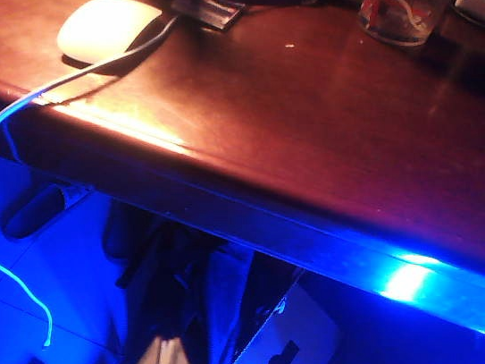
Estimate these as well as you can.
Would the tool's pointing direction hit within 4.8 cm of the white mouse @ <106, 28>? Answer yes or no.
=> no
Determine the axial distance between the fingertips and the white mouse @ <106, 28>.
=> 28.7 cm
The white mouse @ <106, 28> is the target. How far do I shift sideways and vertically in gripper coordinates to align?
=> left by 7.5 cm; up by 2.8 cm
